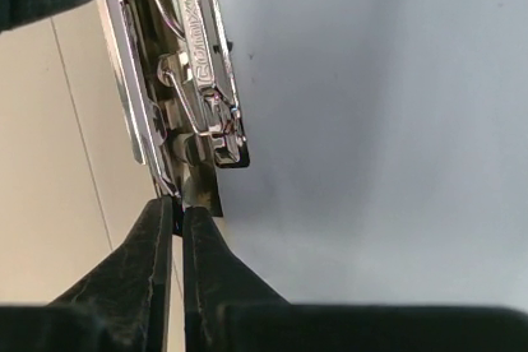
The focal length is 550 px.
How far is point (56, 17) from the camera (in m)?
0.16
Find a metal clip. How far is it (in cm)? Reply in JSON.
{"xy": [168, 46], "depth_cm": 14.5}
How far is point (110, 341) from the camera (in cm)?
4.0
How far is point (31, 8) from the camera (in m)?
0.07
